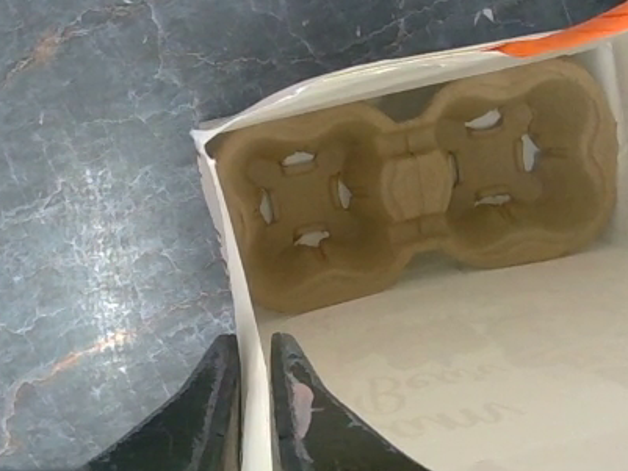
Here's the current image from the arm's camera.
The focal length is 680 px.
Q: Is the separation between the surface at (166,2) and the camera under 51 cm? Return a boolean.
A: true
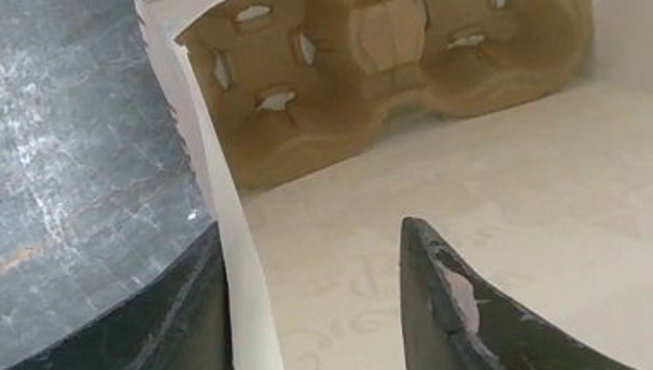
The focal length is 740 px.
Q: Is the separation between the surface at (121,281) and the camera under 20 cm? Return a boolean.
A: false
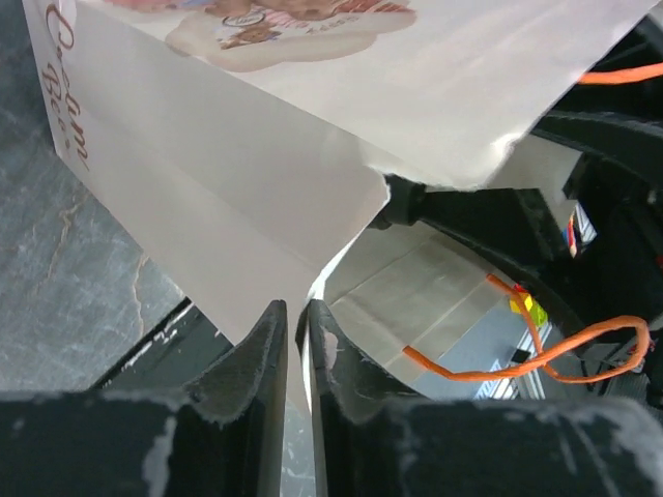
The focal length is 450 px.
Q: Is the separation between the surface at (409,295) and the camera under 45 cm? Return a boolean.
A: true
